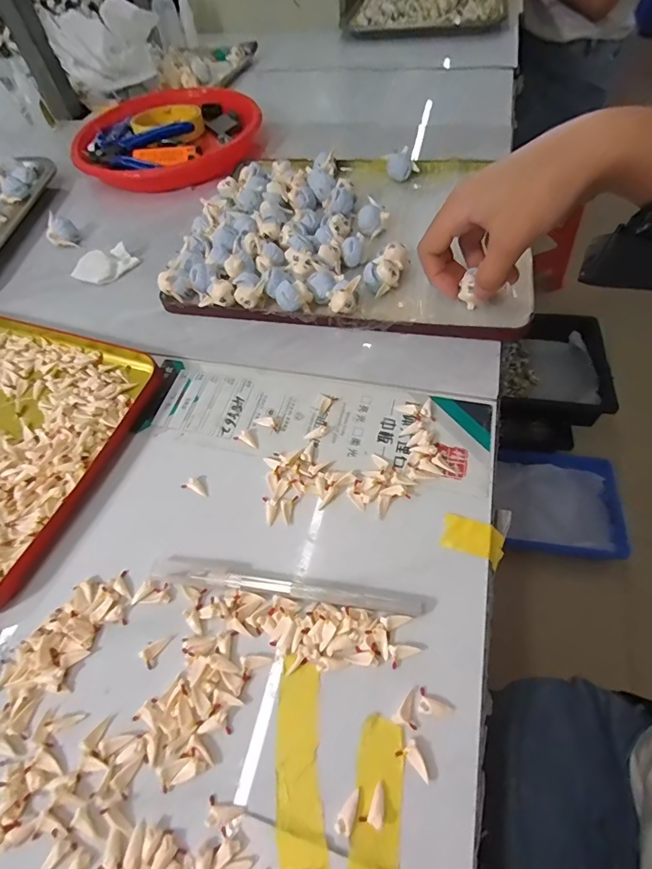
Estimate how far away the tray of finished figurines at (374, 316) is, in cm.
39.3
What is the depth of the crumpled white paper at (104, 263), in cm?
40.8
